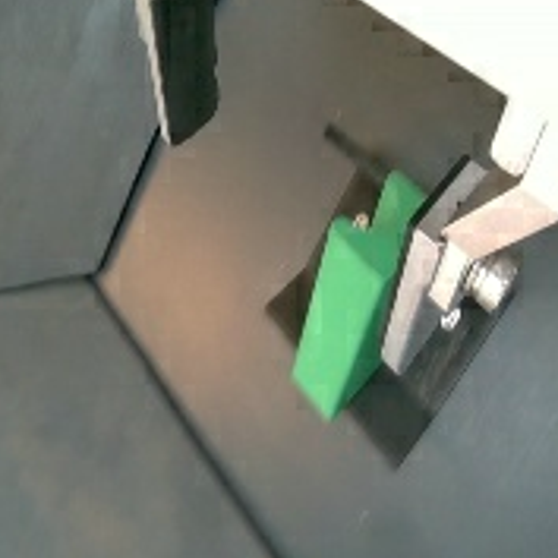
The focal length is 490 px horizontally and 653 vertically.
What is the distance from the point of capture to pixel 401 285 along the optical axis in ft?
0.400

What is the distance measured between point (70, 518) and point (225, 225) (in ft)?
0.707

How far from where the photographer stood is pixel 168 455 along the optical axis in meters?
0.404

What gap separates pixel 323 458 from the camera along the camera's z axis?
0.365 m

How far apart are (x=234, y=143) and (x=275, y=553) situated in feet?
0.818

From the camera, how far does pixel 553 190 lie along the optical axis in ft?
0.301

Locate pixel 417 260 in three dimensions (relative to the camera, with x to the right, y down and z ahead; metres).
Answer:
(0.032, -0.003, 0.114)

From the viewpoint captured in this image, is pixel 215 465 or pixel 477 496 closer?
pixel 477 496

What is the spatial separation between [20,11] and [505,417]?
1.382ft

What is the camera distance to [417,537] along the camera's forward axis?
332mm

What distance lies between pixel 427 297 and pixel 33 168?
40.8 centimetres

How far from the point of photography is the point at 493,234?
0.103 meters

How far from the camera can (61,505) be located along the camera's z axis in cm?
38.1

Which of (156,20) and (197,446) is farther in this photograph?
(197,446)

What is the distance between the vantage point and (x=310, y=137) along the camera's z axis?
372 millimetres

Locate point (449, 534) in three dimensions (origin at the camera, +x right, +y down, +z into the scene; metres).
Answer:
(0.113, 0.127, 0.323)

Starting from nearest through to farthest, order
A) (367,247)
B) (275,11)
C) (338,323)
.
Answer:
(367,247) < (338,323) < (275,11)

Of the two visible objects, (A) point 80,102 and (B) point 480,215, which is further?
(A) point 80,102

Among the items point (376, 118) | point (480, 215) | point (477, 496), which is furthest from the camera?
point (376, 118)

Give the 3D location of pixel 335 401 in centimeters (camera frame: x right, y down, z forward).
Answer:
(3.4, 5.5, 29.2)

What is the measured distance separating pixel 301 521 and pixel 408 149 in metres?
0.220

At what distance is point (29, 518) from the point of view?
0.376 meters

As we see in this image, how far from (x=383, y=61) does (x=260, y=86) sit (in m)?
0.098
